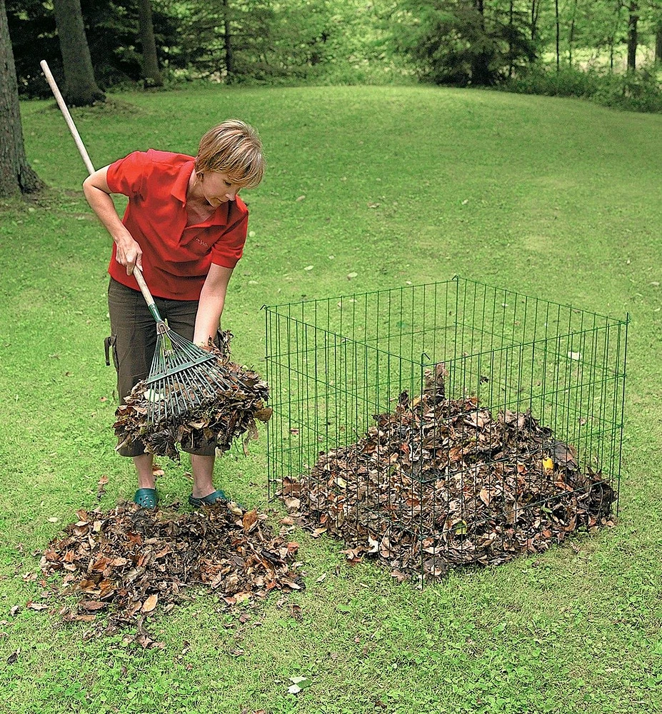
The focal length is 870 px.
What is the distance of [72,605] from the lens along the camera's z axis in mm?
3748

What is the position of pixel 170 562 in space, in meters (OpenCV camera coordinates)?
(-0.72, 0.92, 3.91)

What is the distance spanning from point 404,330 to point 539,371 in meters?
1.25

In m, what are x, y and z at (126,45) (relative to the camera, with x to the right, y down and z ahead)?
(-4.34, -6.63, 18.59)

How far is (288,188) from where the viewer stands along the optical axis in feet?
35.5

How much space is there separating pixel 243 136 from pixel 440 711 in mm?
2322

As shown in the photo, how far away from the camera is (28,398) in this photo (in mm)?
5828

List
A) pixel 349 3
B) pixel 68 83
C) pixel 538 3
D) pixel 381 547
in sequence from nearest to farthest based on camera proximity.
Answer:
pixel 381 547, pixel 68 83, pixel 538 3, pixel 349 3

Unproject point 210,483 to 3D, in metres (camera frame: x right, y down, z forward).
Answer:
(-0.61, 0.64, 4.45)

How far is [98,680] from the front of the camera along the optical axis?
11.0 ft

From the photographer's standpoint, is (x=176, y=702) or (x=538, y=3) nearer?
(x=176, y=702)

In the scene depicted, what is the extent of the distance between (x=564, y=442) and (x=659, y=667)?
1624mm

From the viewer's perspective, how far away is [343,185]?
431 inches

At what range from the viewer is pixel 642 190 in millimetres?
10930

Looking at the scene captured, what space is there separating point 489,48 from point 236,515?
639 inches

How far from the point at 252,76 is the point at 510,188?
11.7m

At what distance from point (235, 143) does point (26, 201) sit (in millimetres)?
6768

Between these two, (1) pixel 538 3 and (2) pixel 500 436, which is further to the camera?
(1) pixel 538 3

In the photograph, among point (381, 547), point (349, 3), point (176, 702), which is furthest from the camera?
point (349, 3)

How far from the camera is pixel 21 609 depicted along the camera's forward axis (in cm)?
376

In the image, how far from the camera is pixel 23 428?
17.8ft

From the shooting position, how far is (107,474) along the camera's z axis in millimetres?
4887

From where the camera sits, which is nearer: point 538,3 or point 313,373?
point 313,373
